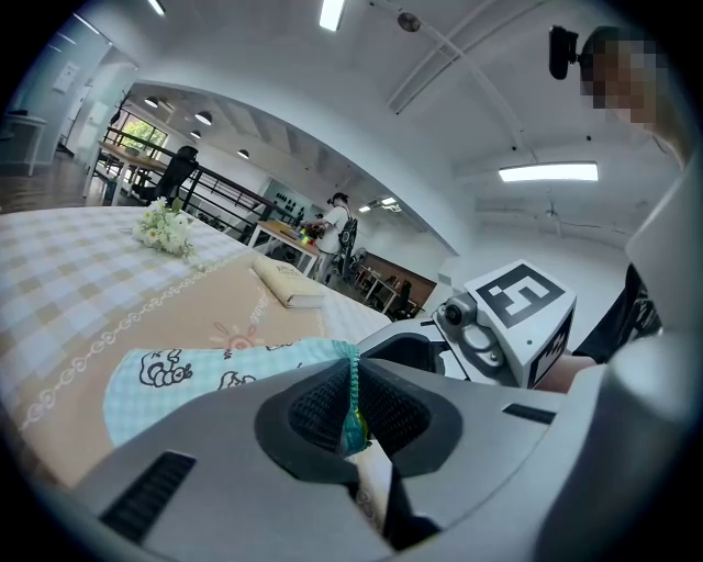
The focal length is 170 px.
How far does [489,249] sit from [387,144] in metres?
3.009

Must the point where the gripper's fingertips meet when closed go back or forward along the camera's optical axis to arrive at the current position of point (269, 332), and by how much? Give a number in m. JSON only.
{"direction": "forward", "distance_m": 0.181}

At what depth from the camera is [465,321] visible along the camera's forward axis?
11.7 centimetres

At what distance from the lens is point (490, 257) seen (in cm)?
290.9

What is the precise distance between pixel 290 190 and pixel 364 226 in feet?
8.984

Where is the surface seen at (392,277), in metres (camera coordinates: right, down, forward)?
(1.314, -0.075, 5.103)

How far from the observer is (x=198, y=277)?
286 mm

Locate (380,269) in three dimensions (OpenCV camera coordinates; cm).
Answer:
(101.7, -34.4, 558.3)

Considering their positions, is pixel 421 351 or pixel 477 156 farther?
pixel 477 156

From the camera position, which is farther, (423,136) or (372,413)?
(423,136)

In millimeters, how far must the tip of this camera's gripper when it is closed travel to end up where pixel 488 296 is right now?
111

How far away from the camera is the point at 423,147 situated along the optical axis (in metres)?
2.491

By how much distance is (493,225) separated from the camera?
307.3 cm

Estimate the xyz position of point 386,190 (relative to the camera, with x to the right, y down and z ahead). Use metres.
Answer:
(0.637, -1.613, 2.749)

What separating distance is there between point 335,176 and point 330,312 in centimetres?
551.0

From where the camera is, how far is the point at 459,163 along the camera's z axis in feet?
8.331

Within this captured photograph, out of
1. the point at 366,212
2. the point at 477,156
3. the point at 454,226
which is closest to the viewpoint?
the point at 477,156

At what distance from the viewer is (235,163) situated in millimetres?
3835

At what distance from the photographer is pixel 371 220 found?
224.13 inches

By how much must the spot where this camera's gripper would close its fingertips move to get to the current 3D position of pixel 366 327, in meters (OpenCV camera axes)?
(0.050, 0.127, 0.494)

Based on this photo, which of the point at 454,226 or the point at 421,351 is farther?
the point at 454,226

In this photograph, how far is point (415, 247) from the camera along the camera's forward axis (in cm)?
482.9

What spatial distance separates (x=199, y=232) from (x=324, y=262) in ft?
6.266

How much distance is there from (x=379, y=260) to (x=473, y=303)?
5763mm

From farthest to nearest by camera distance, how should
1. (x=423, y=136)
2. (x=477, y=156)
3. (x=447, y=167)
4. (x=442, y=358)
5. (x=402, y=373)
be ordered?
(x=447, y=167) > (x=423, y=136) > (x=477, y=156) > (x=442, y=358) > (x=402, y=373)

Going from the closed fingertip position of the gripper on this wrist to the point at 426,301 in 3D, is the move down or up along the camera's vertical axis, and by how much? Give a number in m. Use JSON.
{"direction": "down", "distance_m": 0.483}

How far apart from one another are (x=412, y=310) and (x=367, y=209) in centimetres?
369.0
